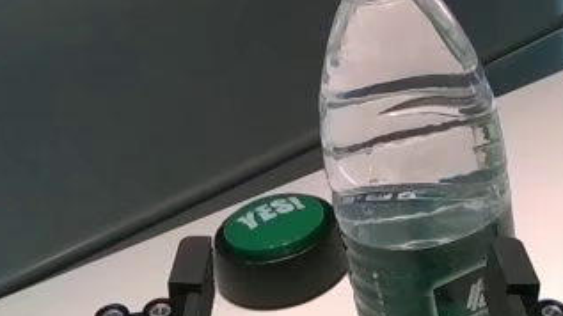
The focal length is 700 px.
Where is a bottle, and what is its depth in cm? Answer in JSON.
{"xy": [409, 114], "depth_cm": 22.5}
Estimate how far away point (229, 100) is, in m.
1.067
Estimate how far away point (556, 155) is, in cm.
50.6
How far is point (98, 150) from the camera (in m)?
0.968
